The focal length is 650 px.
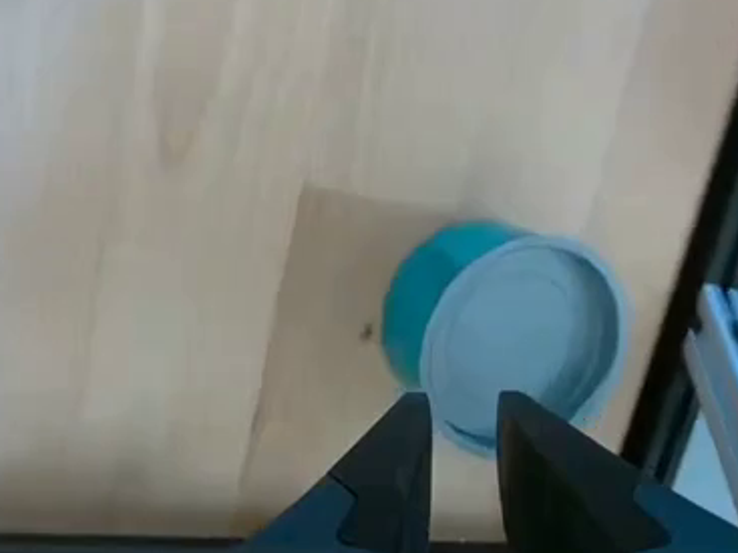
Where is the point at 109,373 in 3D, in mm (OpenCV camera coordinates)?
(-69, 26, 175)

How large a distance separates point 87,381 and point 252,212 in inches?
2.46

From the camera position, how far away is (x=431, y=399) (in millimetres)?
170

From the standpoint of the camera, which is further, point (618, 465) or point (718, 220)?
point (718, 220)

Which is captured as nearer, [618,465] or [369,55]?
[618,465]

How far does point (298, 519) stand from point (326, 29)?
0.142 m

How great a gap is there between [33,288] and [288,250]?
6.5cm

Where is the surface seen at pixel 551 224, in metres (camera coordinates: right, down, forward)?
(0.059, -0.017, 0.209)

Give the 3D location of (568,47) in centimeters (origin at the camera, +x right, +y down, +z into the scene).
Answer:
(6.0, -6.9, 19.7)

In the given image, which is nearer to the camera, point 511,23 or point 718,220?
point 511,23

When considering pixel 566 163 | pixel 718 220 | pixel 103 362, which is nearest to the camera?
pixel 103 362

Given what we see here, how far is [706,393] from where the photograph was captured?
8.80 inches

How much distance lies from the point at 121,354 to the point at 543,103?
14.2cm

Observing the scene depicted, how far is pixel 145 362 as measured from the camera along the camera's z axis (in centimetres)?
17.8

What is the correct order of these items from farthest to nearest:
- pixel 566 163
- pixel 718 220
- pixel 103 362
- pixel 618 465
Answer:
pixel 718 220 → pixel 566 163 → pixel 103 362 → pixel 618 465

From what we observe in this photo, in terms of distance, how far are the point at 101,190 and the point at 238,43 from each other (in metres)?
0.050

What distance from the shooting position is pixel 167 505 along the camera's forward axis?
18.8cm

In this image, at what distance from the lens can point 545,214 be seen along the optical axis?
0.208 m

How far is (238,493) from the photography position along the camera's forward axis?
19.5 centimetres

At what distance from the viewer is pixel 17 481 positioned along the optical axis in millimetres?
173

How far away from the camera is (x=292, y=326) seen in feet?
0.618

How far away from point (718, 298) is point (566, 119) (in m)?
0.090

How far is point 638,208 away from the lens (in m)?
0.219
